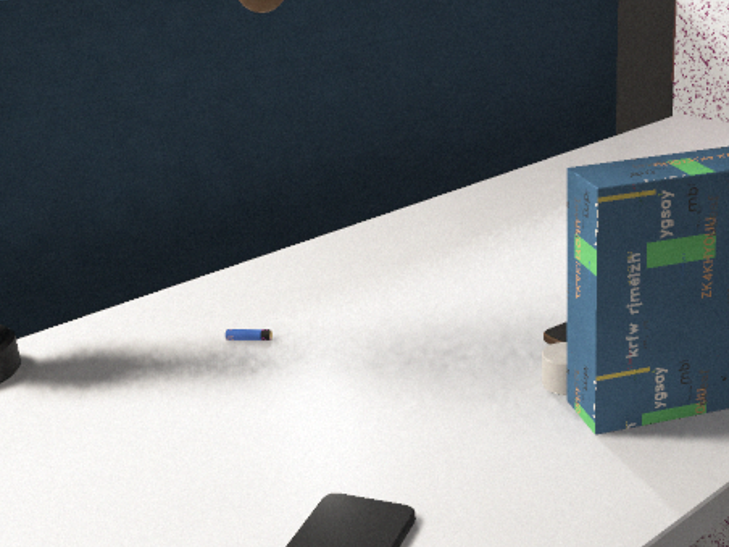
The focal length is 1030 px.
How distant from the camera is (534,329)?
96.9 cm

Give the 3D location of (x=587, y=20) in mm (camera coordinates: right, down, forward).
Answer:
(369, -418, 1680)

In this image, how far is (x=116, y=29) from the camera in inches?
46.15

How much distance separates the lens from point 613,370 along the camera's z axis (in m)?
0.773

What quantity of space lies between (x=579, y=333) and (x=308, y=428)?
229 millimetres

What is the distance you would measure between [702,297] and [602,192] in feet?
0.412

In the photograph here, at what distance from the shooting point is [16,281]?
46.26 inches

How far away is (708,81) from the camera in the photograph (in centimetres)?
160.4

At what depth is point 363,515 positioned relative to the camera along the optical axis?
0.708 meters

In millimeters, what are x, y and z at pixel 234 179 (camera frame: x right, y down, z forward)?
(-164, -119, 1323)

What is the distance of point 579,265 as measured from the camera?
770mm

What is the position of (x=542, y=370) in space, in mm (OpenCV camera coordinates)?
(150, 81, 863)

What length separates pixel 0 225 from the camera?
1.147 metres

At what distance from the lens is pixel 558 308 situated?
100.8cm
